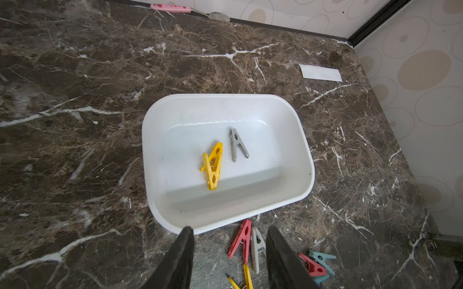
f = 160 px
To reach the yellow clothespin near x=213, y=166, the hand has to go left.
Using the gripper's own axes, the move from the fingertips to the white peg near x=255, y=252 is 39 millimeters to the right, 156 millimeters down and 86 millimeters forward.
Relative to the jaws, the side-to-side position of the white storage box near x=147, y=150 is 92 millimeters to the left.
The yellow clothespin near x=213, y=166 lies ahead of the gripper tips, along the gripper axis, by 152 millimeters.
Only counting the approach direction, the white storage box near x=147, y=150 is forward of the fingertip plane by 99 millimeters.
